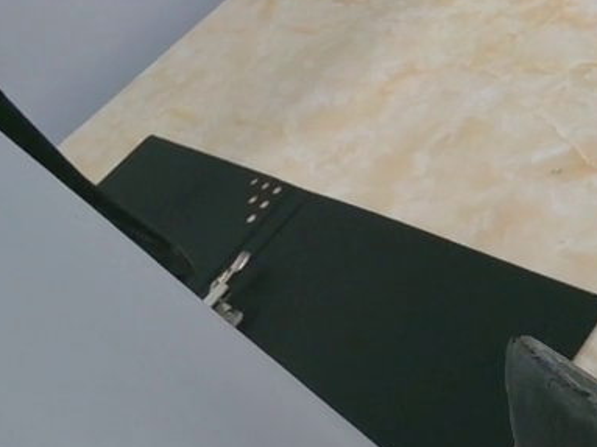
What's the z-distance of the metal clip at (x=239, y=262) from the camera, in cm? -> 47.8 cm
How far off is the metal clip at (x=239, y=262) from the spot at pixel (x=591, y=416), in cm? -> 39.2 cm
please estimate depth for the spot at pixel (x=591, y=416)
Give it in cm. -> 9.5 cm
